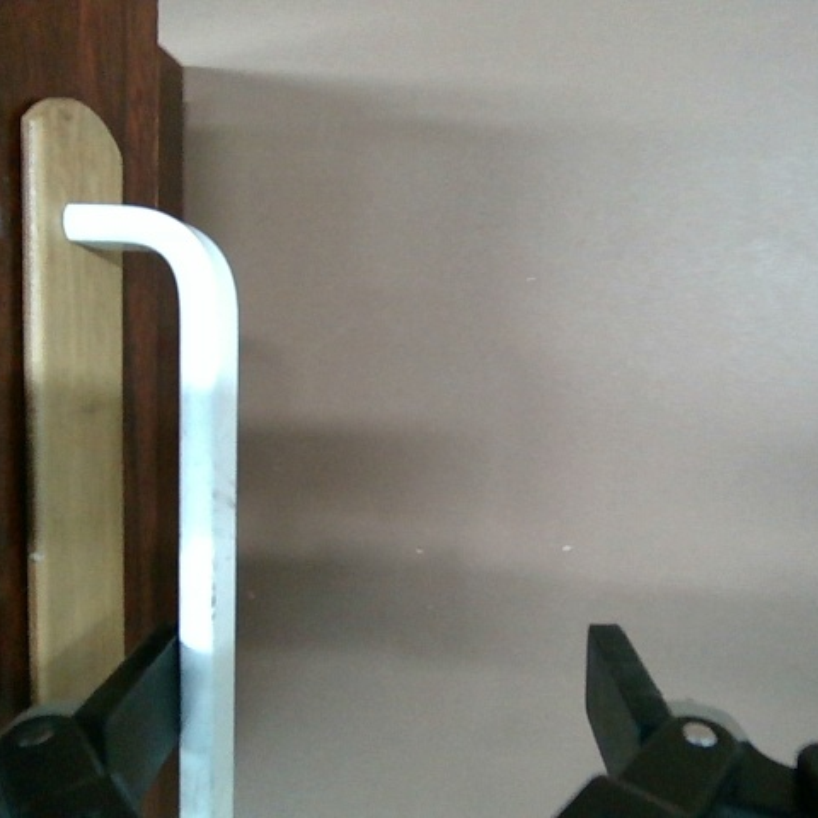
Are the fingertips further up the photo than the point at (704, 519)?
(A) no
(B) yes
A
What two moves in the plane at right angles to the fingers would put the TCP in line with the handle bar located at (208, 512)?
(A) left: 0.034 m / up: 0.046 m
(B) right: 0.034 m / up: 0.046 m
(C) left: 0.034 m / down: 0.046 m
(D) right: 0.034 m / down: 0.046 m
A
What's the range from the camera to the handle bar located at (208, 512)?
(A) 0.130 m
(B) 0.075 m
A
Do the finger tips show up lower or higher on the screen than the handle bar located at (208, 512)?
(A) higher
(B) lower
B
